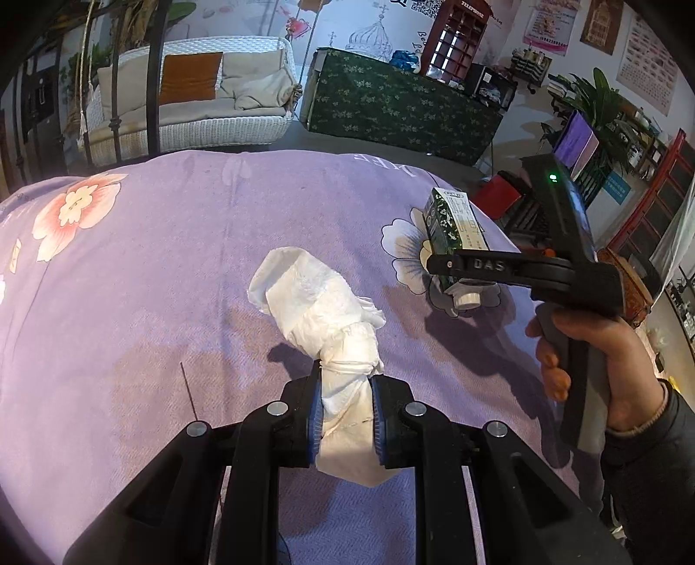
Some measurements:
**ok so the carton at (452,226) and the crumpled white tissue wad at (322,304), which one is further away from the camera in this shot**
carton

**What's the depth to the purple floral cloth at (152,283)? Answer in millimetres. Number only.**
173

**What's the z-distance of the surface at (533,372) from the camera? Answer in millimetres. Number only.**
212

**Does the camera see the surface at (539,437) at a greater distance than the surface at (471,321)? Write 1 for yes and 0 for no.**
0

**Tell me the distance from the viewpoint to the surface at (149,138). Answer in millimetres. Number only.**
476

